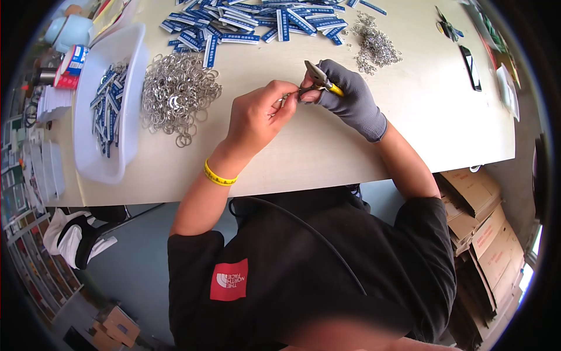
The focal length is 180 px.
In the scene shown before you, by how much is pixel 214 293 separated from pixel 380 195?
128.0cm

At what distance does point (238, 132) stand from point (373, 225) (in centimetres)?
24.1

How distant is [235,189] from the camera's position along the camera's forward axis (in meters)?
0.329

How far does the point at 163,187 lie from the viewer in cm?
34.2

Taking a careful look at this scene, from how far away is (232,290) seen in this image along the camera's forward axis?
20.2cm

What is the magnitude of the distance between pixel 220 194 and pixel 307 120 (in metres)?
0.194

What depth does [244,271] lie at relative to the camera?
0.730 ft

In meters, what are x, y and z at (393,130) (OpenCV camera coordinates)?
(0.193, -0.079, 0.233)

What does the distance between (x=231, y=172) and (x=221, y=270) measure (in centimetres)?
14.6

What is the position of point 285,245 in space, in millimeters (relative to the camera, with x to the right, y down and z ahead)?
(18, 94, 245)

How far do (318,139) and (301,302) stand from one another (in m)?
0.255

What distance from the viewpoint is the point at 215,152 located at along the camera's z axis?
0.870 ft

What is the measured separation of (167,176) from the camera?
0.334m

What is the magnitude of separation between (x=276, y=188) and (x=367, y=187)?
1.063m

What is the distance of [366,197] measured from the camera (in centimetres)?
113.5

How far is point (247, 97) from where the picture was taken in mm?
205

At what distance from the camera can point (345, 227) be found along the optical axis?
24.8 cm

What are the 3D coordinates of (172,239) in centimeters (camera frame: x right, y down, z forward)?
(-18.5, 11.1, 28.4)
